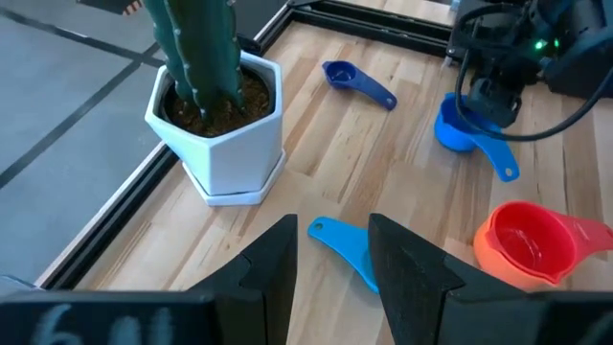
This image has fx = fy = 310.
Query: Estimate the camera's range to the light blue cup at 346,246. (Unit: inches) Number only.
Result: 13.4
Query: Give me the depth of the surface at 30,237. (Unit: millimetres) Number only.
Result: 1278
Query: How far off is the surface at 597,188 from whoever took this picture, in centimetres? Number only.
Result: 40.9
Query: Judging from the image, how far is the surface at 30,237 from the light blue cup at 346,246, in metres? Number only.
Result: 1.535
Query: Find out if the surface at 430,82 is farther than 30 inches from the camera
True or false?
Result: false
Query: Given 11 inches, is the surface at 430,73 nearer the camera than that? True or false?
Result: false
